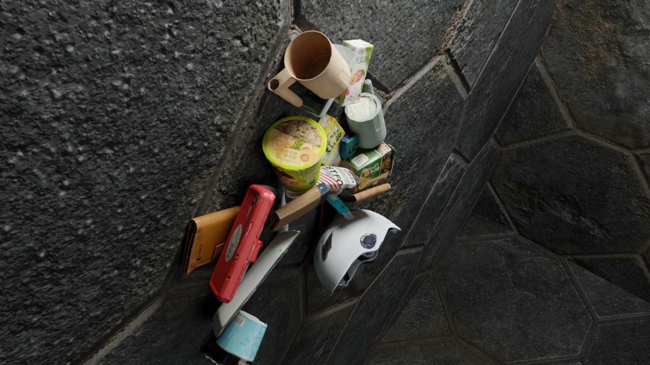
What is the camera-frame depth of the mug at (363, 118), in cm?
104.5
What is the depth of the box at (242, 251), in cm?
81.9
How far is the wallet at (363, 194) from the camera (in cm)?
114.3
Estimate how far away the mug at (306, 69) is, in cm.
78.8
